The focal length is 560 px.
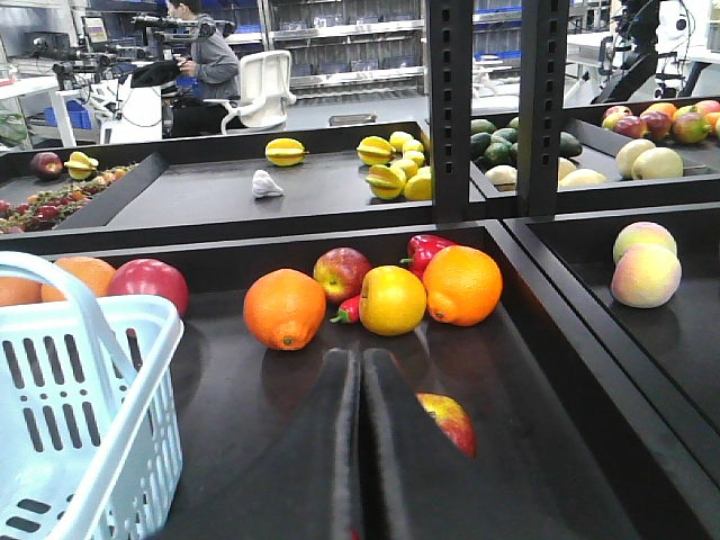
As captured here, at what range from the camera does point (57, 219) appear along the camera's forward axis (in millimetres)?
1182

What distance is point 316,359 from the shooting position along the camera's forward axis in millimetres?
643

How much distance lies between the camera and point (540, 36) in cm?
74.8

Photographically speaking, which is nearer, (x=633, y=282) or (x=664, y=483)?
(x=664, y=483)

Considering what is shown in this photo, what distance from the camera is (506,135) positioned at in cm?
143.7

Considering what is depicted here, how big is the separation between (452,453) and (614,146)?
4.866 ft

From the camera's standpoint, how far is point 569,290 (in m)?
0.623

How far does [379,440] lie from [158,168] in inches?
62.08

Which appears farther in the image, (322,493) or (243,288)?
(243,288)

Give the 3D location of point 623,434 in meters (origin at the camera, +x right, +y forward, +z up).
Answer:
(0.189, 0.420, -0.135)

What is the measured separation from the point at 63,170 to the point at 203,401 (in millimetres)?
1248

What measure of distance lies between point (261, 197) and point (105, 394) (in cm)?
88.3

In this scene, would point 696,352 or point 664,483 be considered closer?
point 664,483

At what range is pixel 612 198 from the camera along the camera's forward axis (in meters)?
0.937

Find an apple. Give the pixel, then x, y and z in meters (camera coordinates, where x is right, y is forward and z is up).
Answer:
(450, 420), at (0.062, 0.425, -0.127)

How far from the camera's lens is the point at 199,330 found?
72.9 cm

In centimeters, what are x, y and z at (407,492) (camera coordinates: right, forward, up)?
(0.5, 6.8, -2.9)

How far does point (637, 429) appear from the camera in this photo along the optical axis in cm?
40.6
